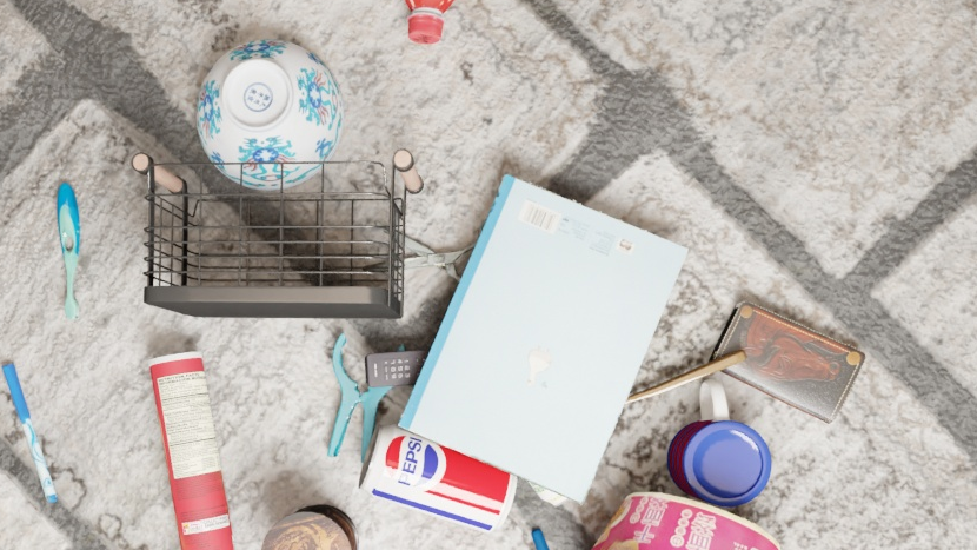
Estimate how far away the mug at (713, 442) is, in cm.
97.2
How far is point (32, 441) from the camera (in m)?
1.050
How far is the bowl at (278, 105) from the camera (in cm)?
100.9
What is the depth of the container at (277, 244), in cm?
95.6
